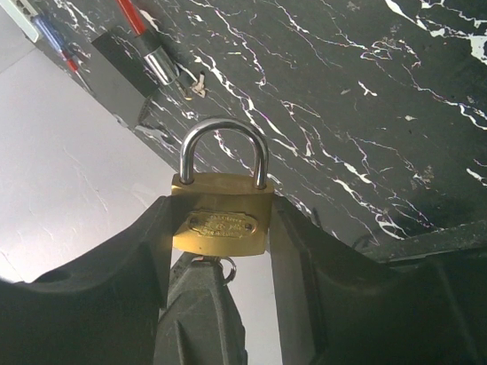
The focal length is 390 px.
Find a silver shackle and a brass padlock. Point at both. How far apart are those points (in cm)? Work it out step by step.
Silver shackle: pixel (211, 124), depth ≈ 12.9 cm
Brass padlock: pixel (222, 231), depth ≈ 14.2 cm
Offset in the image plane ≈ 3.8 cm
Depth offset = 14.2 - 12.9 = 1.3 cm
Total distance = √(offset in the image plane² + depth offset²) = √(3.8² + 1.3²) = 4.0 cm
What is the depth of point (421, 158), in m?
0.28
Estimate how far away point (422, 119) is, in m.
0.26
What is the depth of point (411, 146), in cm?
28.3
